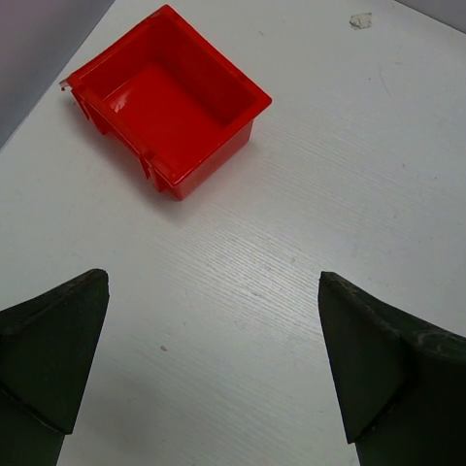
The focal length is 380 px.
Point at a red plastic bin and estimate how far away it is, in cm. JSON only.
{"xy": [161, 91], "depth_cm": 41.9}
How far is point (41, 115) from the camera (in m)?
0.410
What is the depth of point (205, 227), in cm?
38.8
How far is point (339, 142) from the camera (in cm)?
41.7
